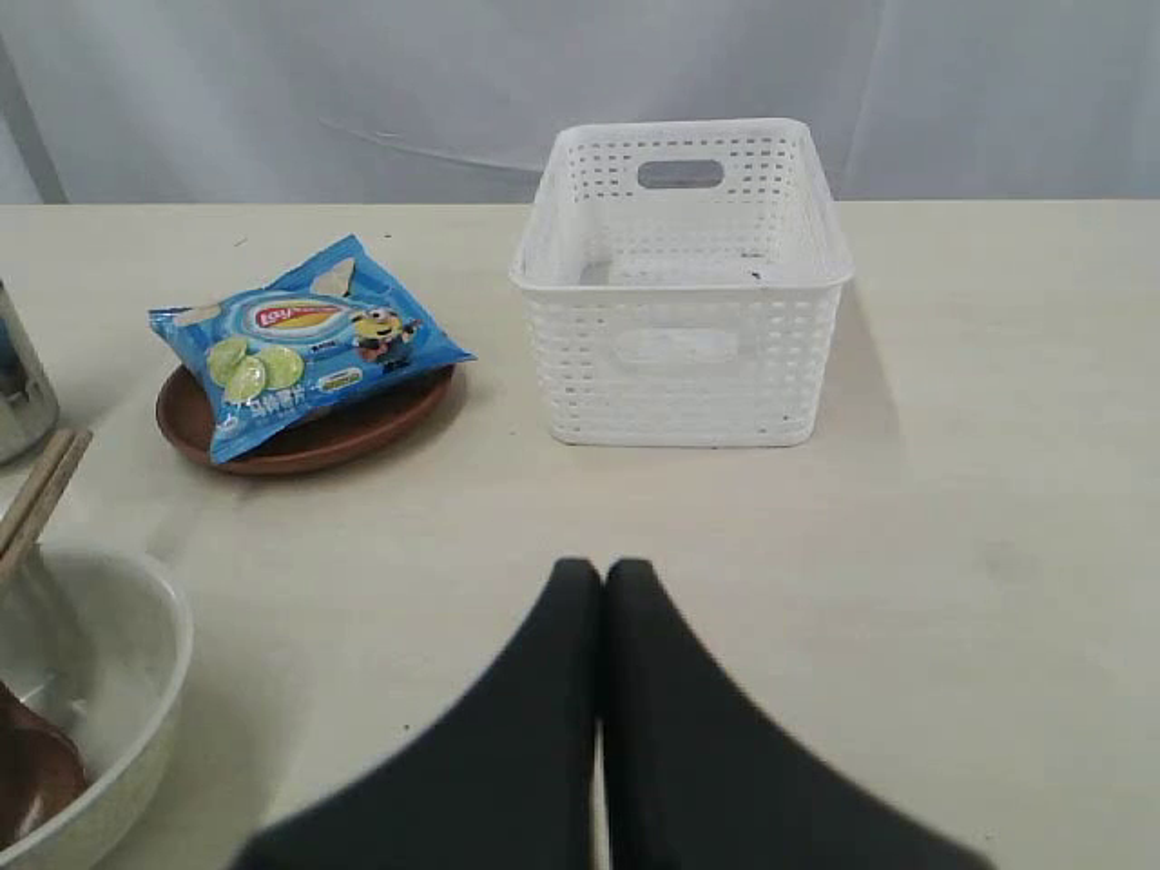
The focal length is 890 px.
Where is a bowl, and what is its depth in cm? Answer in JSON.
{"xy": [95, 626], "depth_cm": 32.2}
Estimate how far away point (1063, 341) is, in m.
0.483
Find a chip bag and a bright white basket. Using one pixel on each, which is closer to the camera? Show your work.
Chip bag: pixel (283, 352), depth ≈ 42.6 cm
Bright white basket: pixel (682, 267), depth ≈ 57.9 cm
Depths: 42.6 < 57.9
Answer: chip bag
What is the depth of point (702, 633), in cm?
33.7
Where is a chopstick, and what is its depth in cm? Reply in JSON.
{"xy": [42, 493], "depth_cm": 33.1}
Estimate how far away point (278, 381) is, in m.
0.418
